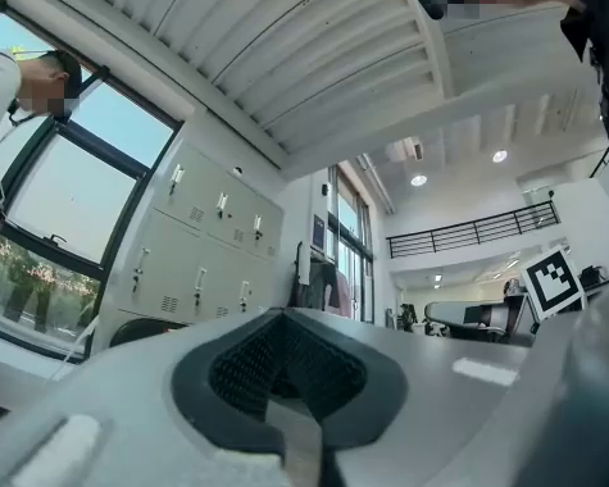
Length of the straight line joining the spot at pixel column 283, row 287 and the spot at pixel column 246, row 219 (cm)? 111.8
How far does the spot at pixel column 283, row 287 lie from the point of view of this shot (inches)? 81.7
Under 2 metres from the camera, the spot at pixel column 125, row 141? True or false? true
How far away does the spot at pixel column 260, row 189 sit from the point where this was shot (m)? 1.966
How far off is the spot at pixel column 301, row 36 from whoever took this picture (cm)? 98.8
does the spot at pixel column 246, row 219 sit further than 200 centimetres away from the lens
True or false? false
